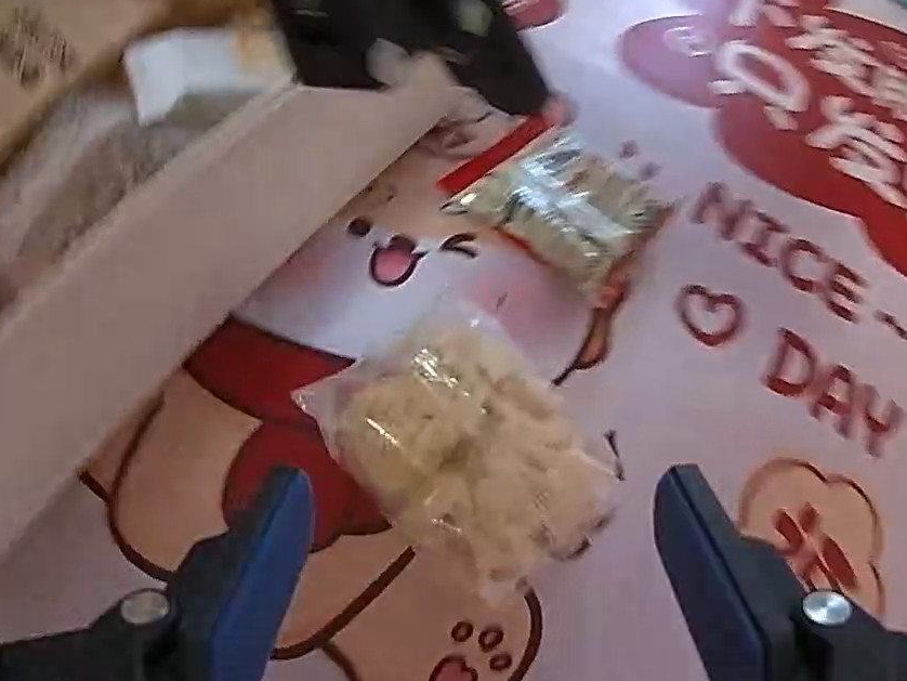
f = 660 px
**Question:** Horizontally, relative to the packet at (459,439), is the white box at (99,331) left or right in the picture?
**Answer:** left

**Question:** Answer down or up: on screen, which way is the packet from the white box at (99,331)?
**Answer:** down

**Question:** I need to know whether the packet is narrow enough for fingers that open to 3 cm. Is it?
**Answer:** No

